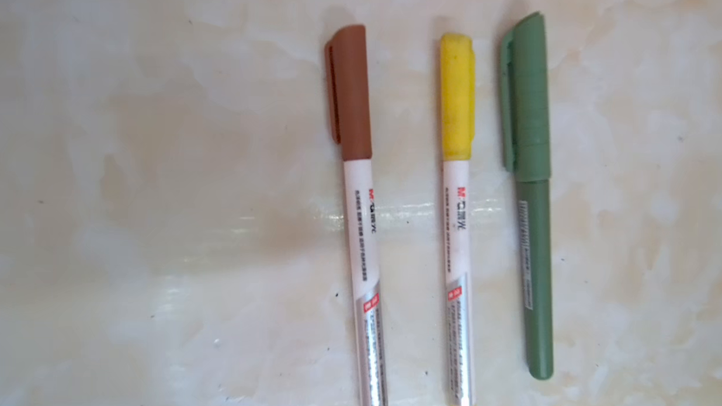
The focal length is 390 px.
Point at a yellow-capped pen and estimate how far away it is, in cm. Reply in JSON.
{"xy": [457, 57], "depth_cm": 14.1}
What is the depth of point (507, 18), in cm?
15.5
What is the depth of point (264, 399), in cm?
15.0
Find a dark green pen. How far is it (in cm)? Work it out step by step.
Pixel: (524, 91)
Opposite edges: (521, 20), (535, 377)
Span in the image = √((535 − 521)² + (377 − 20)²) = 357 px
Real span ≈ 13.5 cm
Depth = focal length × real span ÷ span in the image = 390 × 13.5 ÷ 357 = 14.7 cm
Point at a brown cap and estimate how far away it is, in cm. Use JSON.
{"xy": [344, 52], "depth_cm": 13.3}
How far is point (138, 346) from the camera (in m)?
0.138
